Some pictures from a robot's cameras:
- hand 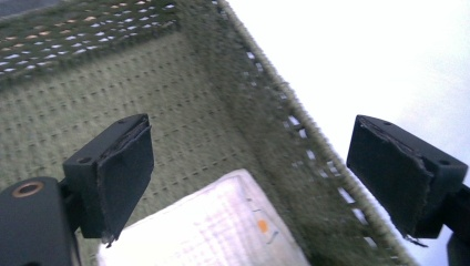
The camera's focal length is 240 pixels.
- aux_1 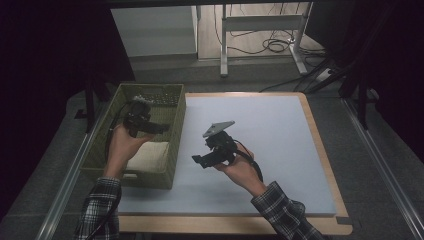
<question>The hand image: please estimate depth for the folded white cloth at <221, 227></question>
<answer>Depth: 203 mm.</answer>
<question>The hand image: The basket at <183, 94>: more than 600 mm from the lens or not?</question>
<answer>nope</answer>
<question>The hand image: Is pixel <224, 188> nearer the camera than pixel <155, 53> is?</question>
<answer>yep</answer>
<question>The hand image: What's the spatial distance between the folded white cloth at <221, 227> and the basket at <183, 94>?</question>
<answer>Best guess: 145 mm.</answer>
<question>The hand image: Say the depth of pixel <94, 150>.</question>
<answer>It's 70 mm away.</answer>
